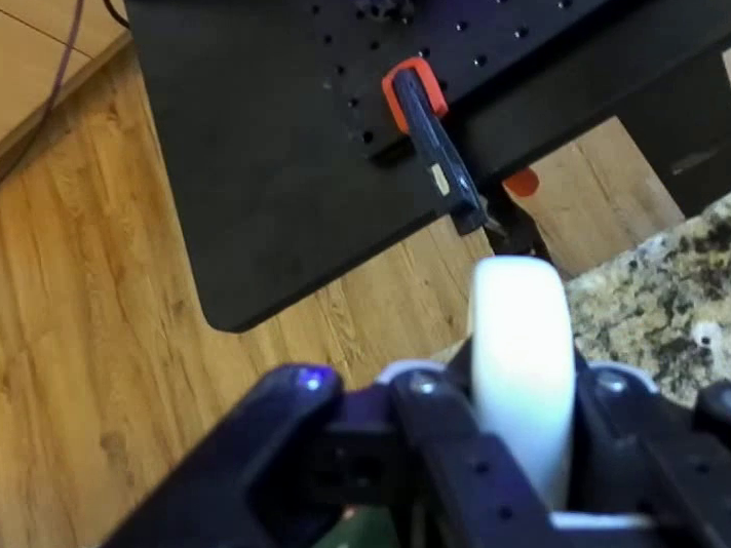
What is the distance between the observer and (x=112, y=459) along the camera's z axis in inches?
63.89

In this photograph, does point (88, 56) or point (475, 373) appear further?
point (88, 56)

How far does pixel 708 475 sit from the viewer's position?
9.5 centimetres

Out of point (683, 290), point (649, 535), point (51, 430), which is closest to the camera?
point (649, 535)

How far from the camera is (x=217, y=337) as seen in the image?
1553mm

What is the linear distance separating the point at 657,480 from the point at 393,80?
1.134 ft

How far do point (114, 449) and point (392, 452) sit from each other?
1.64m

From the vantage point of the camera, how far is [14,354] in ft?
6.11

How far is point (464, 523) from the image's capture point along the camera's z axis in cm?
8.7

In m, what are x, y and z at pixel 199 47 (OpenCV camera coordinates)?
(-0.118, -0.161, 0.534)

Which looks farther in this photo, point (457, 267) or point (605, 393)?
point (457, 267)

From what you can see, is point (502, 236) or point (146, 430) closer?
point (502, 236)

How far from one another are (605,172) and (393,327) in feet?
1.47

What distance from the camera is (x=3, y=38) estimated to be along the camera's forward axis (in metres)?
1.67

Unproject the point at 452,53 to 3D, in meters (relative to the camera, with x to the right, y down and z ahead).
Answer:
(0.048, -0.121, 0.413)

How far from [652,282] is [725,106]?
387mm

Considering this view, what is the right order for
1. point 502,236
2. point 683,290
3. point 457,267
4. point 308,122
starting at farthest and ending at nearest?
point 457,267
point 308,122
point 502,236
point 683,290

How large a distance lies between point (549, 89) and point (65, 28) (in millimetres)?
1610

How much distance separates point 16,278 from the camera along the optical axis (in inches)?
75.62

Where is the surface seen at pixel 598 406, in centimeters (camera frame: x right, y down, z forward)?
(3.7, 2.1, 12.0)

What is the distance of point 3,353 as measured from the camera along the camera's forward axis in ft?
6.19

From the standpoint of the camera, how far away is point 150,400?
5.263 feet

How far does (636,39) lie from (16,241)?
1886 mm
